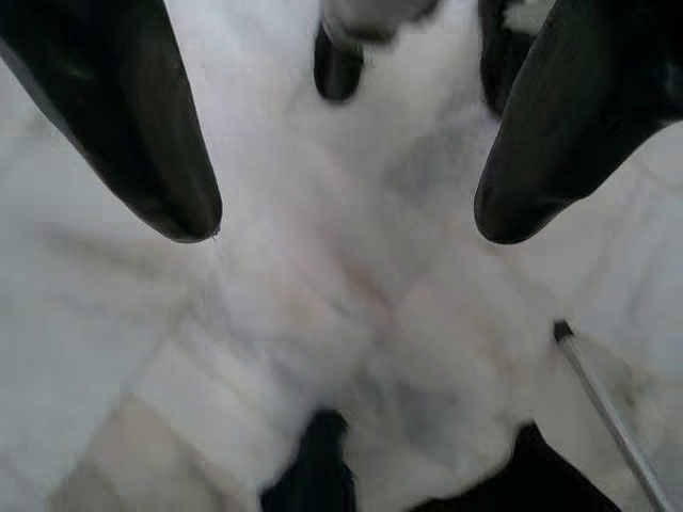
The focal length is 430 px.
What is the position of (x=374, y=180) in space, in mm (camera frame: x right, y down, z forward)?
(47, -107, 661)

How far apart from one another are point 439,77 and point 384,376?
46.1cm

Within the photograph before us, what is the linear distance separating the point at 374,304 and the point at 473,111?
328mm

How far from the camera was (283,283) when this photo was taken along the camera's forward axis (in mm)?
668

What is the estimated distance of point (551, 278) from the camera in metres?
0.663

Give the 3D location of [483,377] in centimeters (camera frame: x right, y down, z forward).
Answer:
(21.5, 19.3, 66.0)

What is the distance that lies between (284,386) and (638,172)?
2.087ft

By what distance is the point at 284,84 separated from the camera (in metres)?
0.674

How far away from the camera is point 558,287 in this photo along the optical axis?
663 mm

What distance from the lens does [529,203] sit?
82 millimetres

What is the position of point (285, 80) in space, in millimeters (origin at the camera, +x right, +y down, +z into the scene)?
(-89, -265, 674)

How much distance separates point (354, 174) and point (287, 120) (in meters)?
0.135

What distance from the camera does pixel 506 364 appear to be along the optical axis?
66.0cm

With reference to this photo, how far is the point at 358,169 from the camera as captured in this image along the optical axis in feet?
2.175

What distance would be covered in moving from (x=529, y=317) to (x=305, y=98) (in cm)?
48.1

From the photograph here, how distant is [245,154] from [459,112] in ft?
1.094

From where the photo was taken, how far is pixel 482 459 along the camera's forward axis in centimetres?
66.5

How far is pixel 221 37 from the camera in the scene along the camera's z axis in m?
0.687
